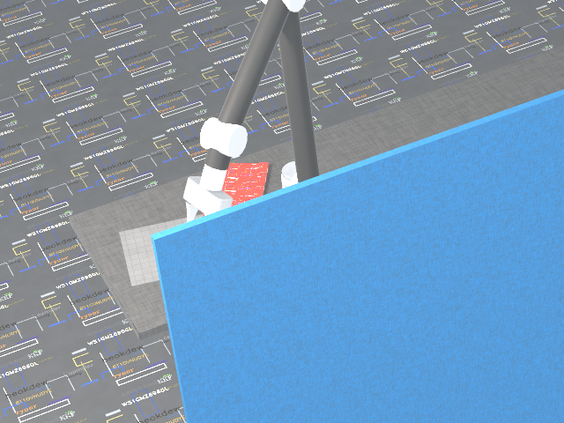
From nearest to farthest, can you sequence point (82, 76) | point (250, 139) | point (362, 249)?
point (362, 249)
point (250, 139)
point (82, 76)

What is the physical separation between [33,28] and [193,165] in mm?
1188

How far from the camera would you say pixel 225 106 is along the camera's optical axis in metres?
4.284

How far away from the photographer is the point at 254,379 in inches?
172.42

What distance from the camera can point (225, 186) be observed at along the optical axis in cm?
508.3

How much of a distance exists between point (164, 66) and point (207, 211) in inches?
102.42

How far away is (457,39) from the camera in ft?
22.193

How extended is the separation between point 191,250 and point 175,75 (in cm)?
275.4

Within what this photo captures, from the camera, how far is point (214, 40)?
6.933 meters

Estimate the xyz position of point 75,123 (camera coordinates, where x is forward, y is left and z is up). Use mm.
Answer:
(6588, 741, 314)

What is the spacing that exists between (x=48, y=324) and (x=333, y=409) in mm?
1462

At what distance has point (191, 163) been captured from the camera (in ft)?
20.746

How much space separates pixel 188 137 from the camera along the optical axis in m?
6.450

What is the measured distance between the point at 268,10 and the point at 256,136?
2.075m

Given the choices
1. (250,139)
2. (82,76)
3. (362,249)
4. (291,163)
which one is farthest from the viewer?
(82,76)

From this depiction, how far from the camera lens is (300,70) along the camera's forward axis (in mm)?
4501

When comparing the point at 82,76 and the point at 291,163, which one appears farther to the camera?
the point at 82,76

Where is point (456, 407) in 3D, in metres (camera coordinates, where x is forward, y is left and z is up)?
(4.732, -0.448, -0.505)

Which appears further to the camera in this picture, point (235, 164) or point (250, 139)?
point (250, 139)

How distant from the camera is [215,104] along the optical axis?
6.593m

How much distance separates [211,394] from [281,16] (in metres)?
0.909

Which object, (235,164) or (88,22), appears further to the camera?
(88,22)

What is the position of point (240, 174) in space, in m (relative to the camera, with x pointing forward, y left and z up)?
(5.121, 0.117, 0.104)
